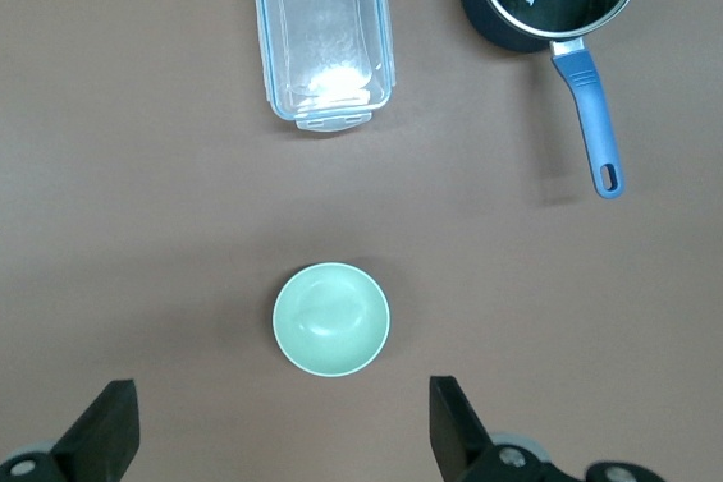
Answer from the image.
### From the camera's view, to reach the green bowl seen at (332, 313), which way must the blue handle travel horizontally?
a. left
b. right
a

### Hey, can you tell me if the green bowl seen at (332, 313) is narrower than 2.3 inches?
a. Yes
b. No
b

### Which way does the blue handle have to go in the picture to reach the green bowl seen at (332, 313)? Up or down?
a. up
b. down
b

